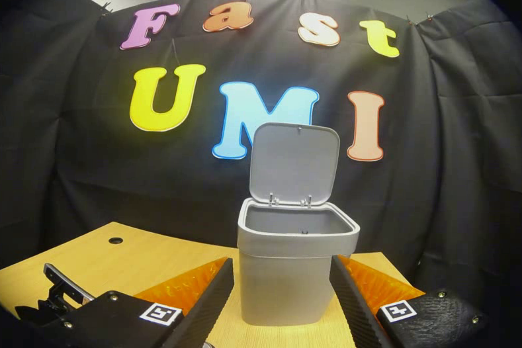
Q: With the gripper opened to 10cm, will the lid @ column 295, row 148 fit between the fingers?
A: nope
